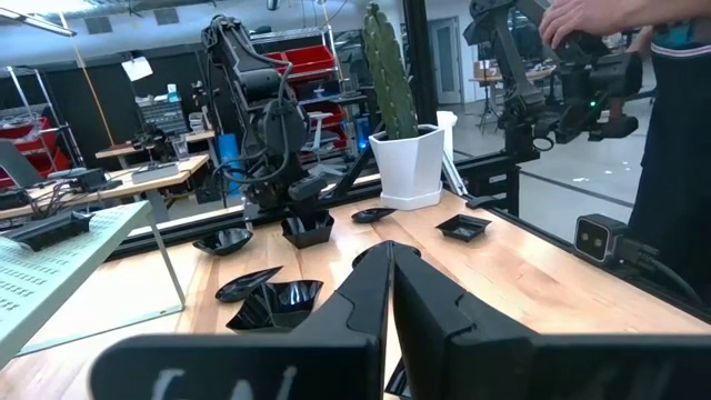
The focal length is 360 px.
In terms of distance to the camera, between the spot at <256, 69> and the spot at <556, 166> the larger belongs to the spot at <556, 166>.
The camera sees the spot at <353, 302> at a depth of 0.07 meters.
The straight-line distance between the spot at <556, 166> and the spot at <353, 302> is 3.99 meters.
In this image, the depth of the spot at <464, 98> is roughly 4.22 meters.
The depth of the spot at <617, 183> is 2.86 meters.
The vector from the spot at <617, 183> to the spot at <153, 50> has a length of 4.26 meters.
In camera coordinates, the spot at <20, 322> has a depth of 0.20 meters.
